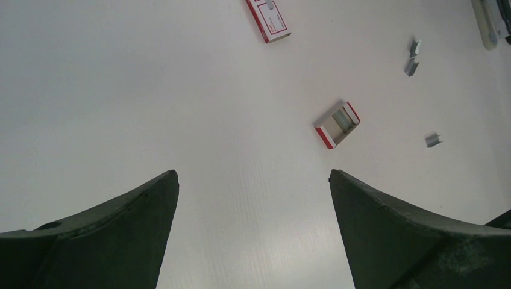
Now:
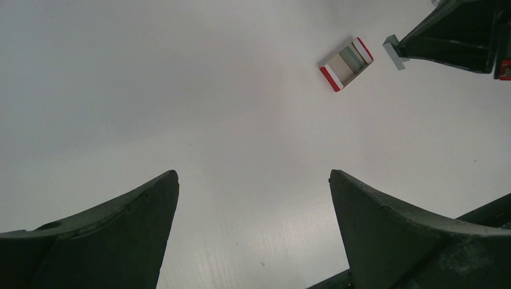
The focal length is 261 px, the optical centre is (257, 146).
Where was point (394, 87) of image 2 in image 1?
[376, 144]
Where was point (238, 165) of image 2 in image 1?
[243, 220]
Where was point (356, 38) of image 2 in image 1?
[346, 102]
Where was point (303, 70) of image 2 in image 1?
[301, 130]
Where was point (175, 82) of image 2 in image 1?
[188, 142]
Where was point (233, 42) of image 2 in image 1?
[241, 105]
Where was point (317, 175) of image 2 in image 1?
[312, 226]
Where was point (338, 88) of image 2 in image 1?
[331, 146]
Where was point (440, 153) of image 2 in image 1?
[414, 201]
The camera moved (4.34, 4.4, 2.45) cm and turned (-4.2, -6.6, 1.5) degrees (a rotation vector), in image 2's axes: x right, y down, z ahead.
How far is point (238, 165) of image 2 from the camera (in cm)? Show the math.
Match in image 1: (243, 220)
Lens distortion: small
Corrected for the turn = (243, 220) rotated by (4.2, 6.6, -1.5) degrees = (275, 200)
Disparity in x = 275 - 238 = 37 px
Pixels from centre = 275 - 257 = 18 px
Depth = (focal length × move right - pixels from centre × move ahead) / disparity = (261 × 4.34 - 18 × 2.45) / 37 = (1132.74 - 44.1) / 37 = 1088.64 / 37 = 29.4 cm
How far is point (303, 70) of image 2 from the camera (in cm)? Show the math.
Match in image 1: (301, 130)
Lens distortion: small
Corrected for the turn = (301, 130) rotated by (4.2, 6.6, -1.5) degrees = (332, 108)
Disparity in y = 108 - 70 = 38 px
Pixels from centre = 108 - 146 = -38 px
Depth = (focal length × move down - pixels from centre × move ahead) / disparity = (261 × 4.4 - (-38) × 2.45) / 38 = (1148.4 - (-93.1)) / 38 = 1241.5 / 38 = 32.7 cm
